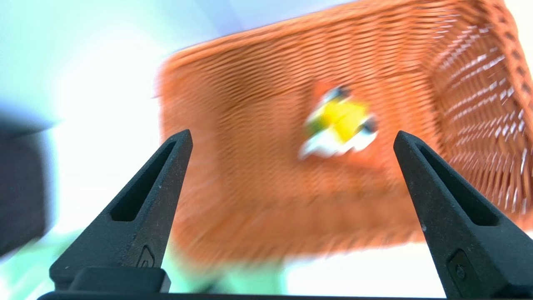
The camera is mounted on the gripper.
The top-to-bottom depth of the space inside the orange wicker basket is 8.4 centimeters.
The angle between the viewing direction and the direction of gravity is 17°.
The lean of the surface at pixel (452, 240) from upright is 7°.
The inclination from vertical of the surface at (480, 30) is 15°.
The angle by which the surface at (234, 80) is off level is 76°.
